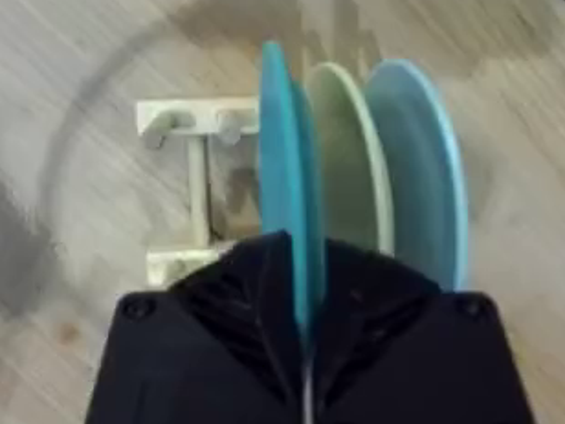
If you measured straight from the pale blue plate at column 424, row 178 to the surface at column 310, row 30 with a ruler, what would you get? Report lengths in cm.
11.3 centimetres

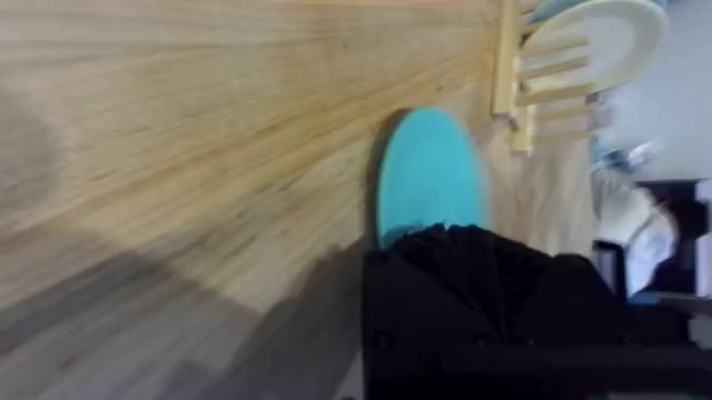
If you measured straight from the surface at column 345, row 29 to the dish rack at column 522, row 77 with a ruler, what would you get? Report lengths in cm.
23.2 centimetres

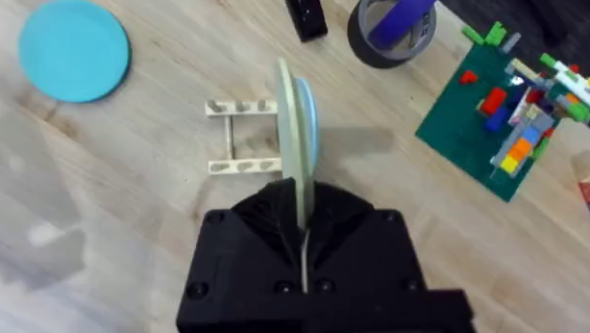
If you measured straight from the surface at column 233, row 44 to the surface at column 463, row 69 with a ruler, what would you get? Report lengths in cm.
29.7 centimetres

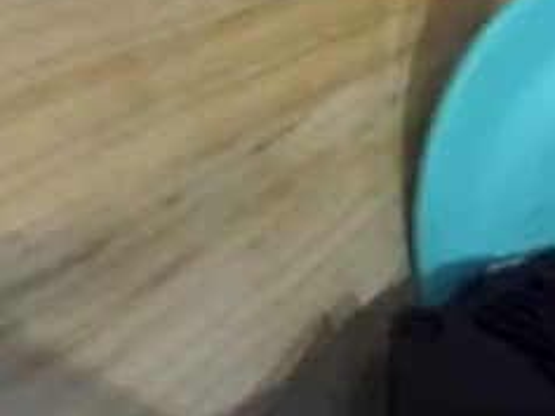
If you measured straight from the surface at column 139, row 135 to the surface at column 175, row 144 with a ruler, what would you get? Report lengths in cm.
0.7 centimetres

